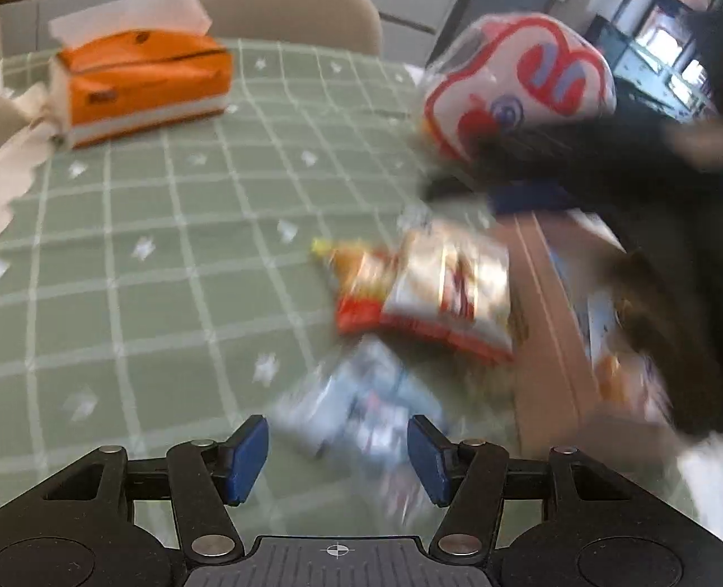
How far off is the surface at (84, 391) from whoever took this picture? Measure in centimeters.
Maybe 16.7 cm.
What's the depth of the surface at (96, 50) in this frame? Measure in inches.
It's about 9.6 in away.
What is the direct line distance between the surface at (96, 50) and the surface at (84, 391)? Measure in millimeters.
Best guess: 269 mm.
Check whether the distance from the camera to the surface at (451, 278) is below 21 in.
yes
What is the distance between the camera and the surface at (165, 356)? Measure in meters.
Its depth is about 0.198 m.
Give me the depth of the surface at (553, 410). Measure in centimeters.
Looks like 22.5 cm.
